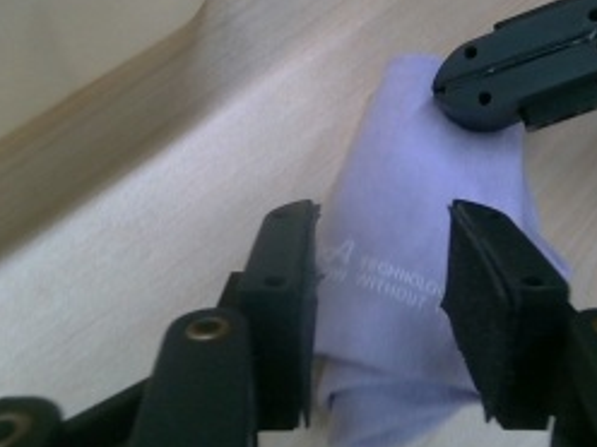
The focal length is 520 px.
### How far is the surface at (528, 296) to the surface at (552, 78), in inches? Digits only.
2.5

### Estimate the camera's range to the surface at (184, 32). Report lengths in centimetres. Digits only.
15.0

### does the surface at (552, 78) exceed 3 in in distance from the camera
Yes.

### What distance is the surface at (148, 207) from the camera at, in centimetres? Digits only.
14.0

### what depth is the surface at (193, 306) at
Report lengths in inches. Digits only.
5.4

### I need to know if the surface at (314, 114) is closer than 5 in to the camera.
No.

